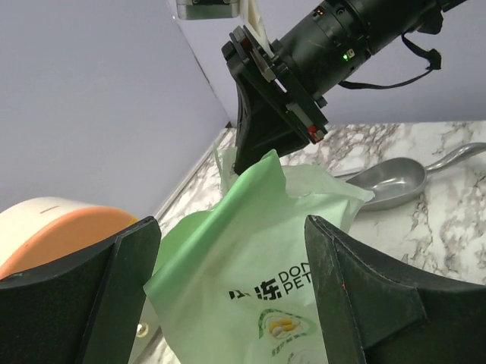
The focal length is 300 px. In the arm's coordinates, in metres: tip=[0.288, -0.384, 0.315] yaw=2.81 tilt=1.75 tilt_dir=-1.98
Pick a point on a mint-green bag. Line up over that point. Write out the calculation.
Mint-green bag: at (230, 292)
Spot straight below the gripper: (267, 278)
Offset right in the image ≈ -0.021 m
Offset up in the image ≈ -0.006 m
Image right, in the arm's axes = (cos(yaw), sin(yaw)) = (cos(2.81), sin(2.81)) = (-0.946, 0.326)
Image up, in the arm's axes = (-sin(yaw), cos(yaw)) = (-0.326, -0.946)
Move = offset right × image right + offset up × image up = -0.021 × (-0.946, 0.326) + (-0.006) × (-0.326, -0.946) = (0.022, -0.001) m
New position = tip + move = (0.288, -0.384) + (0.022, -0.001) = (0.310, -0.385) m
Length of the move = √(0.022² + (-0.001)²) = 0.022 m
Lined up to begin with (within 0.02 m)? 0.022 ≥ 0.02, so no
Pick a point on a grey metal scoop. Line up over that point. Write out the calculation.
Grey metal scoop: at (397, 180)
Spot straight below the gripper: (267, 278)
Offset right in the image ≈ 0.167 m
Offset up in the image ≈ 0.286 m
Image right, in the arm's axes = (cos(yaw), sin(yaw)) = (cos(2.81), sin(2.81)) = (-0.946, 0.326)
Image up, in the arm's axes = (-sin(yaw), cos(yaw)) = (-0.326, -0.946)
Move = offset right × image right + offset up × image up = 0.167 × (-0.946, 0.326) + 0.286 × (-0.326, -0.946) = (-0.251, -0.216) m
New position = tip + move = (0.288, -0.384) + (-0.251, -0.216) = (0.037, -0.600) m
Length of the move = √((-0.251)² + (-0.216)²) = 0.331 m
Lined up to begin with (within 0.02 m)? 0.331 ≥ 0.02, so no
